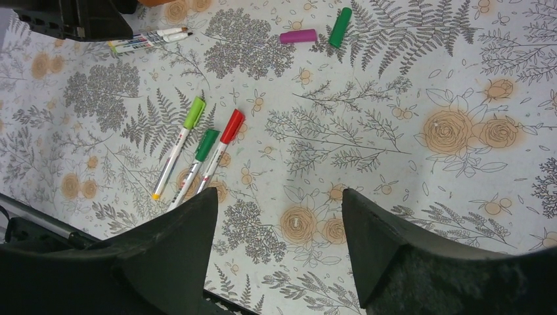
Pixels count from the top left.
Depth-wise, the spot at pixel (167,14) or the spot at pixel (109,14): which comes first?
The spot at pixel (109,14) is nearer.
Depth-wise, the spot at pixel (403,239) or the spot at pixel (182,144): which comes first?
The spot at pixel (403,239) is nearer.
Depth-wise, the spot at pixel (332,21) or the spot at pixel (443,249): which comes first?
The spot at pixel (443,249) is nearer.
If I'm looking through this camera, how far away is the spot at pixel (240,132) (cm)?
33.7 centimeters, roughly.
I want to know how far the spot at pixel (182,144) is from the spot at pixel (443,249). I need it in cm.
approx 33.4 centimeters
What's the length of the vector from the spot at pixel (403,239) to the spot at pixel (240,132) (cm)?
It comes to 27.5 centimeters.
